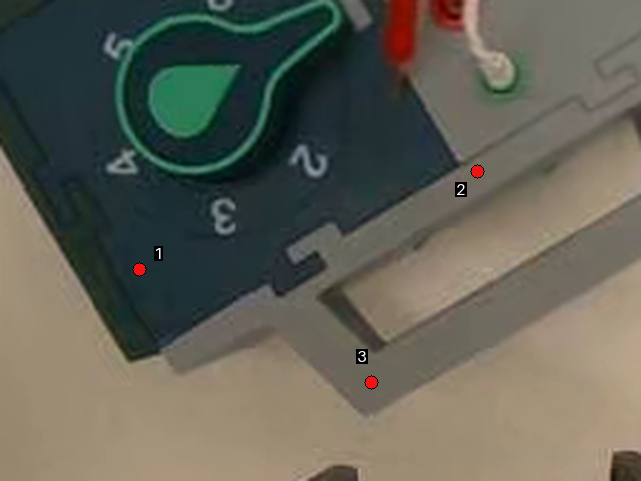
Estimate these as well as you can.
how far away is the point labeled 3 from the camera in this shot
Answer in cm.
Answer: 30 cm.
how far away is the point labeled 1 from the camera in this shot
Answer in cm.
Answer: 31 cm.
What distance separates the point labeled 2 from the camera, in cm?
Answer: 29 cm.
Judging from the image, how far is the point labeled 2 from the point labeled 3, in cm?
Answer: 7 cm.
